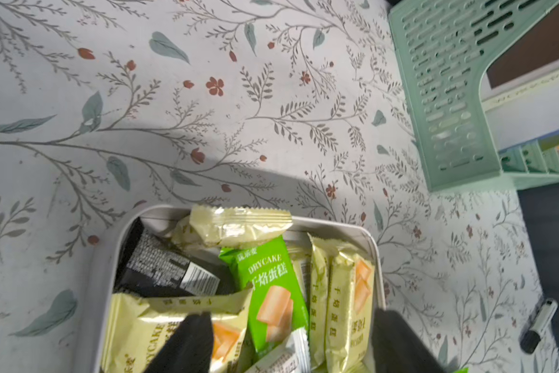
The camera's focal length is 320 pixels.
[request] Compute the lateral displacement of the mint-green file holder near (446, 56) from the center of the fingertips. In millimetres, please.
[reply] 204 mm right
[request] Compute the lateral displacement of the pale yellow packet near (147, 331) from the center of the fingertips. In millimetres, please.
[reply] 70 mm left
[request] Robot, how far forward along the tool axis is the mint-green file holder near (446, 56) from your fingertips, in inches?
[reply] approx. 14.0 in
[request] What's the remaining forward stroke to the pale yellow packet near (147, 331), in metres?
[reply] approx. 0.042 m
